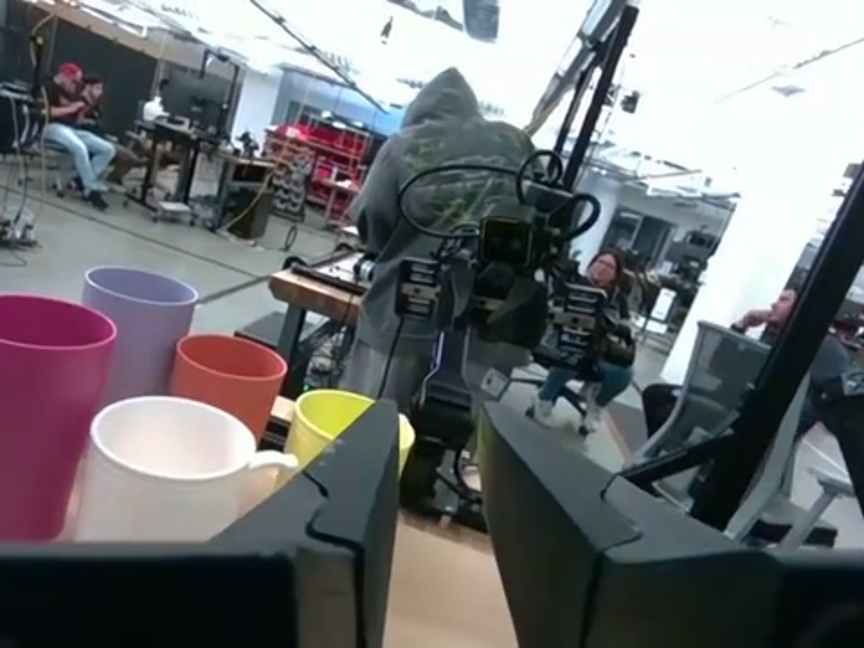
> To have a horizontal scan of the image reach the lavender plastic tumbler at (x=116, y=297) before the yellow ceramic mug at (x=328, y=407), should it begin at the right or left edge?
Left.
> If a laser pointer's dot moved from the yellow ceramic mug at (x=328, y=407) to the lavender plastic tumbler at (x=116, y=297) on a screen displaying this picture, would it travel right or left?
Left.
